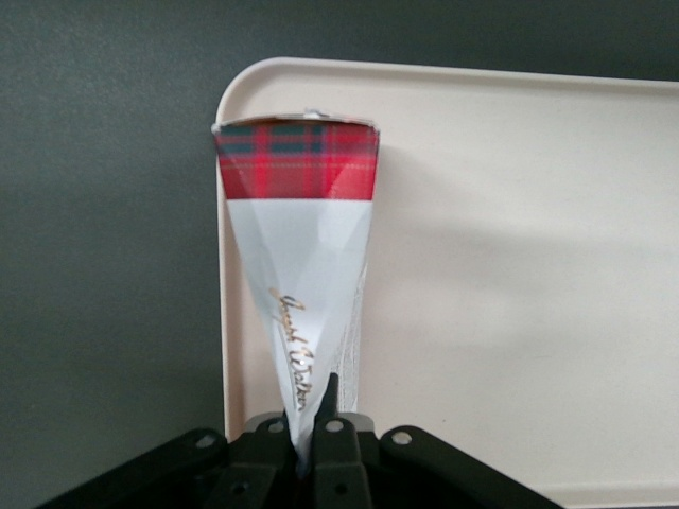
the box located at (299, 265) depth:
11.8 centimetres
lens-to-spot at pixel (70, 138) distance:
21.0 centimetres
the spot at pixel (617, 206) depth estimate:
24.3 centimetres
estimated depth of the spot at pixel (15, 275):
22.1 centimetres
the spot at pixel (178, 208) z-depth:
22.2 centimetres
